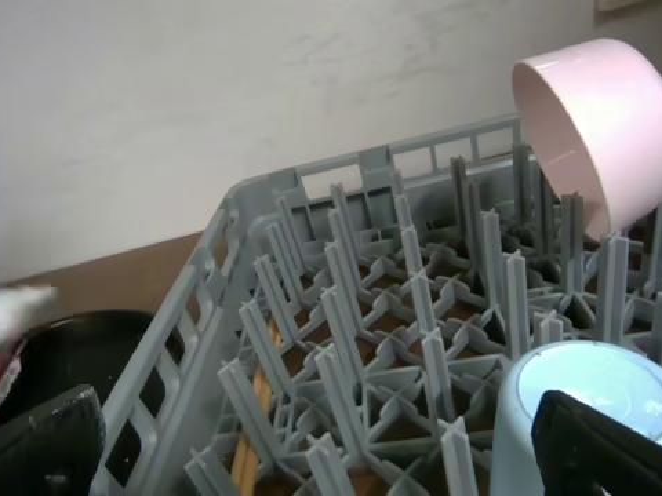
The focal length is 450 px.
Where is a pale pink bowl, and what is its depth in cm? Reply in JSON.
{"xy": [602, 119], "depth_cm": 22.0}
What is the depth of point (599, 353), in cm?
15.7
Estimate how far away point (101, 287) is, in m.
0.593
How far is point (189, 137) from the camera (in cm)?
59.3
